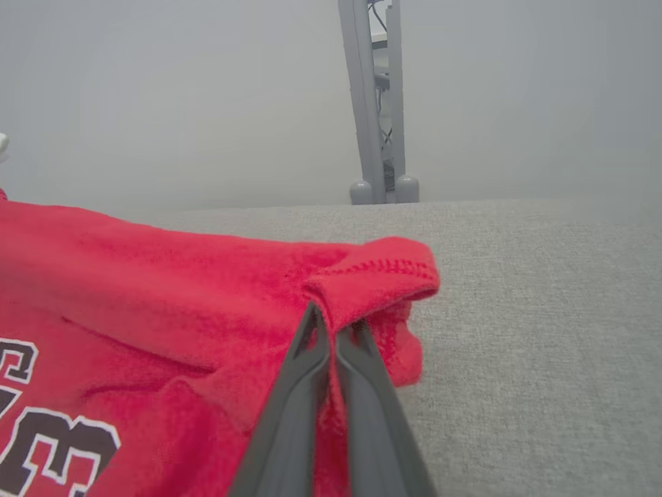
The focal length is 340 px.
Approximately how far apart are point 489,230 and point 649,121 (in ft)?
1.173

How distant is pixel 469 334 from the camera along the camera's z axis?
0.182 metres

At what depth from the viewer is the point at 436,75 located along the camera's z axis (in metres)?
0.467

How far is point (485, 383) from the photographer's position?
0.517ft

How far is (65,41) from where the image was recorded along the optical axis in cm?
53.8

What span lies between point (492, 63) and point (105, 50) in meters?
0.566

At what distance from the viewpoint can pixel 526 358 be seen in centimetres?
16.5

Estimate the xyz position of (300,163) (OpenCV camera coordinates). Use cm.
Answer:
(-5.1, -14.0, 57.5)

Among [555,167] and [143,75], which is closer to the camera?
[555,167]

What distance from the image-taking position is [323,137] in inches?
21.31

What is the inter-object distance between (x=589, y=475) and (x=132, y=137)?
73.0cm

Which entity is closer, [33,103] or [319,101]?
[319,101]

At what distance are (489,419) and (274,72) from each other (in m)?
0.508

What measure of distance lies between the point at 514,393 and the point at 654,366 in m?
0.067

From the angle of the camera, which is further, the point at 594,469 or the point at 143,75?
the point at 143,75

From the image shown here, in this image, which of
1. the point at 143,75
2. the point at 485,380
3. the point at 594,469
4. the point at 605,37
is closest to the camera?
the point at 594,469

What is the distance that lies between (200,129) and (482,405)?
582 millimetres

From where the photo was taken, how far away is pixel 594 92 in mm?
427

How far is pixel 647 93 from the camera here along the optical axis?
0.412 m

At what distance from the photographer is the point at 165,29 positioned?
0.501 meters

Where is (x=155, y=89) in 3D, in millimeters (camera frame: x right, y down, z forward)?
(-280, -253, 554)

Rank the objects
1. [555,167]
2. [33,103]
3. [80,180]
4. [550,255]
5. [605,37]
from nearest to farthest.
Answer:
[550,255]
[605,37]
[555,167]
[33,103]
[80,180]

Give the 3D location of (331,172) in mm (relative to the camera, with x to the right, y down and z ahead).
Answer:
(0, -125, 572)
